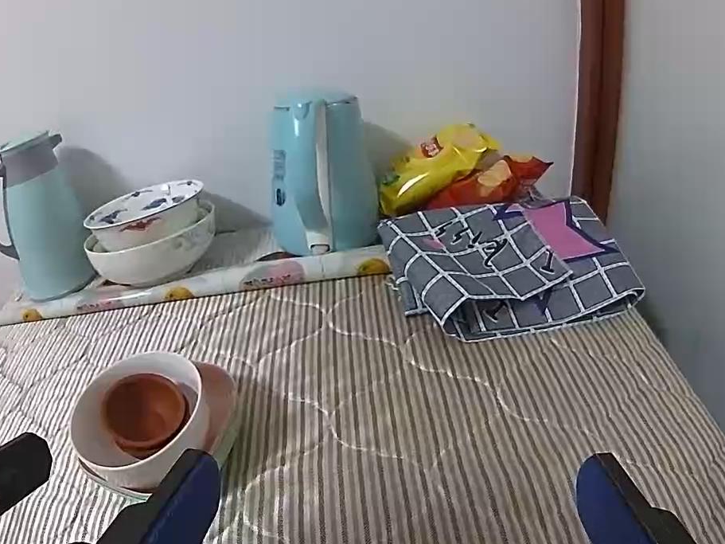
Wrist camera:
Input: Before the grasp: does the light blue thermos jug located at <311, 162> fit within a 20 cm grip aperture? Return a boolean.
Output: True
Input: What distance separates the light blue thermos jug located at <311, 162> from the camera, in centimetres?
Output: It's 50.9 cm away.
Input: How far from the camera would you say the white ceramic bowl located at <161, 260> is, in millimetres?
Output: Approximately 557 mm.
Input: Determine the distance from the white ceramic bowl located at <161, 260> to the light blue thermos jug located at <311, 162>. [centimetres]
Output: Around 22.8 cm.
